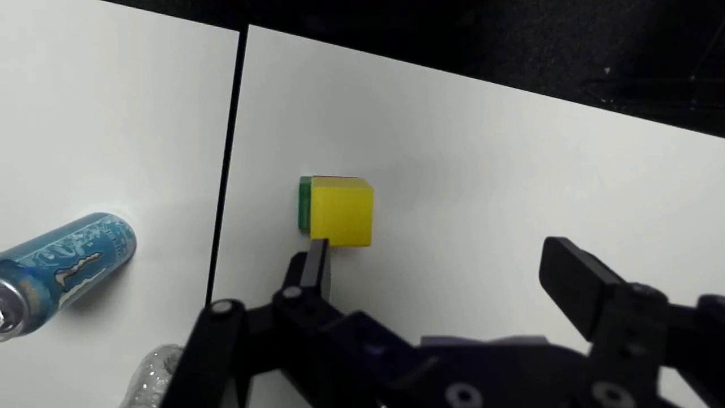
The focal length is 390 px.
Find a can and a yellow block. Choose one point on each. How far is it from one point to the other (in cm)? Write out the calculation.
Can: pixel (54, 267), depth ≈ 31.6 cm
Yellow block: pixel (341, 211), depth ≈ 31.0 cm
Offset across the image ≈ 23.8 cm
Depth offset = 31.6 − 31.0 = 0.6 cm
Total distance = √(offset across the image² + depth offset²) = √(23.8² + 0.6²) = 23.8 cm
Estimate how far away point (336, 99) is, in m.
0.436
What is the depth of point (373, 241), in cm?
47.7
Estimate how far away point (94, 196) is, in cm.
43.2
